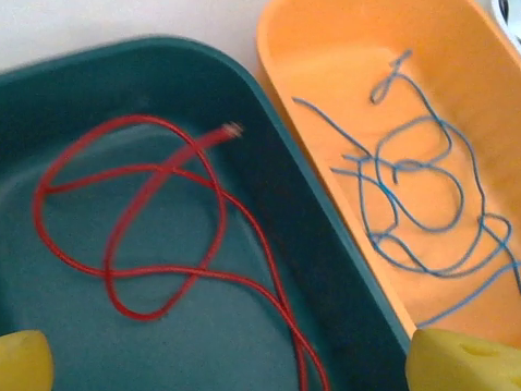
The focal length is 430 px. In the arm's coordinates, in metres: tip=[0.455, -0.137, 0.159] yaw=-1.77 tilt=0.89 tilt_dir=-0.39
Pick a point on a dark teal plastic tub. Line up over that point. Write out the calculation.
Dark teal plastic tub: pixel (201, 379)
Going straight down, the gripper lands at: (169, 371)
Offset right in the picture ≈ 0.017 m
Offset up in the picture ≈ -0.003 m
Picture right, in the arm's axes = (cos(yaw), sin(yaw)) = (cos(-1.77), sin(-1.77)) = (-0.198, -0.980)
Picture up, in the arm's axes = (-sin(yaw), cos(yaw)) = (0.980, -0.198)
Move = offset right * picture right + offset up * picture up = 0.017 * (-0.198, -0.980) + (-0.003) * (0.980, -0.198) = (-0.006, -0.016) m
Target = tip + move = (0.455, -0.137) + (-0.006, -0.016) = (0.449, -0.153) m
Distance to move = sqrt((-0.006)^2 + (-0.016)^2) = 0.017 m
Lined up before the move (within 0.02 m)? 0.017 < 0.02, so yes
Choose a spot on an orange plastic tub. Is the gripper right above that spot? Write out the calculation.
Orange plastic tub: pixel (331, 35)
Going straight down, the gripper lands at: (169, 371)
Offset right in the picture ≈ 0.100 m
Offset up in the picture ≈ 0.213 m
Picture right, in the arm's axes = (cos(yaw), sin(yaw)) = (cos(-1.77), sin(-1.77)) = (-0.198, -0.980)
Picture up, in the arm's axes = (-sin(yaw), cos(yaw)) = (0.980, -0.198)
Move = offset right * picture right + offset up * picture up = 0.100 * (-0.198, -0.980) + 0.213 * (0.980, -0.198) = (0.189, -0.140) m
Target = tip + move = (0.455, -0.137) + (0.189, -0.140) = (0.644, -0.277) m
Distance to move = sqrt(0.189^2 + (-0.140)^2) = 0.235 m
Lined up (within 0.02 m)? 0.235 >= 0.02, so no
